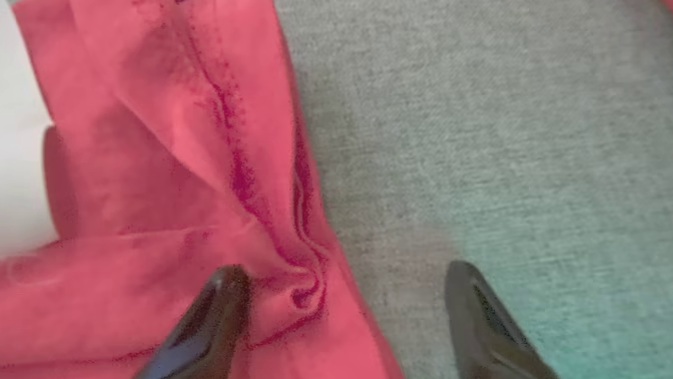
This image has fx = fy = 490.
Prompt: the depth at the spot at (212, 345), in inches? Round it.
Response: 3

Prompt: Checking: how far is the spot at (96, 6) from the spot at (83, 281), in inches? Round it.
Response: 2

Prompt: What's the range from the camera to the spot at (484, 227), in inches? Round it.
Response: 4

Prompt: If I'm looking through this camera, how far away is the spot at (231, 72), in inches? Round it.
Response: 4

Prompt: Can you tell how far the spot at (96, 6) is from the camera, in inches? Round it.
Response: 4

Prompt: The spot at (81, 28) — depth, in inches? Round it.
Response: 4

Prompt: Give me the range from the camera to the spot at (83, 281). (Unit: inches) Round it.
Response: 4

